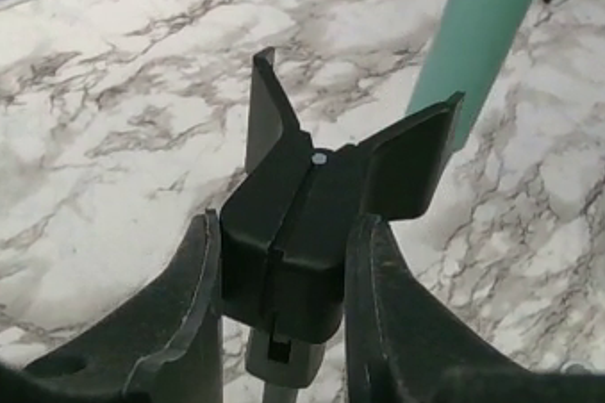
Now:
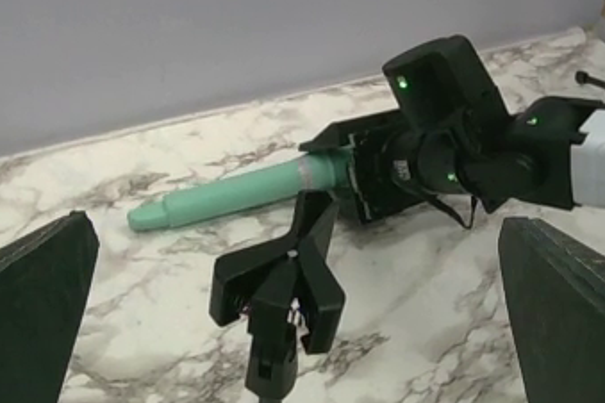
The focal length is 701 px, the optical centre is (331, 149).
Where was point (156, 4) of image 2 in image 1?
out of view
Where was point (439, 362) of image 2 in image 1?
[446, 250]
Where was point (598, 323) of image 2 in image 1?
on the gripper
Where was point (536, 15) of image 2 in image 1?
out of view
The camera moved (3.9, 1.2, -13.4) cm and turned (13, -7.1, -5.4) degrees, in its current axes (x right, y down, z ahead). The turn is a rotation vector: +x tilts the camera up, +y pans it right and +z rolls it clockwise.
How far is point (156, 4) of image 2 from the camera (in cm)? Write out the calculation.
Same point in image 1: out of view, so can't triangulate
Depth by eye ≈ 68.5 cm
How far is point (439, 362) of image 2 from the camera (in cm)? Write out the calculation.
Same point in image 1: (446, 250)
Lens distortion: small
Corrected for the turn = (446, 250) rotated by (-13, 7.1, 5.4) degrees = (529, 443)
Parallax in x = 529 − 439 = 90 px
Pixels from centre = 529 − 331 = 198 px
Depth = (focal length × move right − pixels from centre × move ahead) ÷ parallax = (701 × 3.9 − 198 × (-13.4)) ÷ 90 = (2733.9 − (-2653.2)) ÷ 90 = 5387.1 ÷ 90 = 59.9 cm
